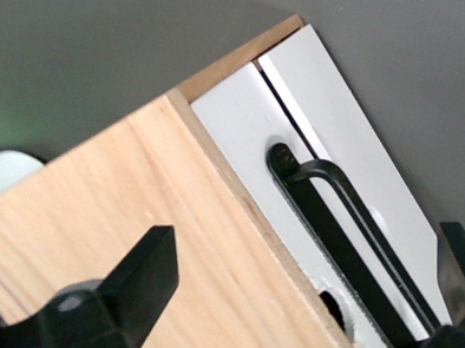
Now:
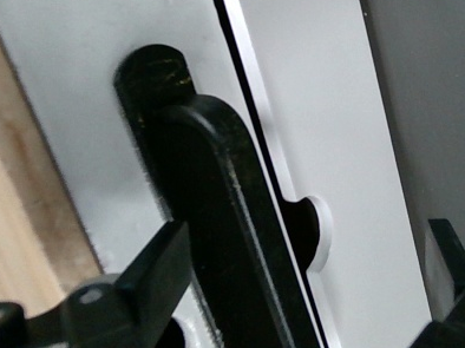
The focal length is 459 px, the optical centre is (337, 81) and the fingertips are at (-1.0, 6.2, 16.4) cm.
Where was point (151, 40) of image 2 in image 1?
[272, 142]
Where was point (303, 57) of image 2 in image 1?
[336, 128]
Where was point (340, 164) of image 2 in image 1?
[375, 187]
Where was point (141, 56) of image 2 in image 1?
[273, 151]
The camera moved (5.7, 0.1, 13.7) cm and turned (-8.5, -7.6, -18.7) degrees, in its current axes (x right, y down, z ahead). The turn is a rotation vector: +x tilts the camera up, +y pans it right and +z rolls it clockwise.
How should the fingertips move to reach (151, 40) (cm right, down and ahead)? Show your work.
In image 1: (272, 142)
Lens distortion: small
Without the rotation = (272, 142) rotated by (8.5, 7.6, 18.7) degrees = (328, 61)
Parallax in x = 328 − 151 = 177 px
Pixels from centre = 328 − 337 = -9 px
Depth = (focal length × move right − pixels from centre × move ahead) / parallax = (459 × 5.7 − (-9) × 13.7) / 177 = (2616.3 − (-123.3)) / 177 = 2739.6 / 177 = 15.5 cm
Right of the camera = (x − centre x) × depth / focal length = (151 − 337) × 15.5 / 459 = -6.3 cm
Down from the camera = (y − centre y) × depth / focal length = (40 − 81) × 15.5 / 459 = -1.4 cm
From the fingertips = (right, down, depth) − fingertips = (-6.3, -1.4, 15.5) − (-1.0, 6.2, 16.4) = (-5.3, -7.6, -0.9) cm
Between the fingers? no
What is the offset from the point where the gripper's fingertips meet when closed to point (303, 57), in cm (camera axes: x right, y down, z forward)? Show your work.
In image 1: (336, 128)
Lens distortion: small
Without the rotation = (336, 128) rotated by (8.5, 7.6, 18.7) degrees = (392, 68)
Parallax in x = 392 − 303 = 89 px
Pixels from centre = 392 − 337 = 55 px
Depth = (focal length × move right − pixels from centre × move ahead) / parallax = (459 × 5.7 − 55 × 13.7) / 89 = (2616.3 − 753.5) / 89 = 1862.8 / 89 = 20.9 cm
Right of the camera = (x − centre x) × depth / focal length = (303 − 337) × 20.9 / 459 = -1.5 cm
Down from the camera = (y − centre y) × depth / focal length = (57 − 81) × 20.9 / 459 = -1.1 cm
From the fingertips = (right, down, depth) − fingertips = (-1.5, -1.1, 20.9) − (-1.0, 6.2, 16.4) = (-0.5, -7.3, 4.5) cm
Between the fingers? no
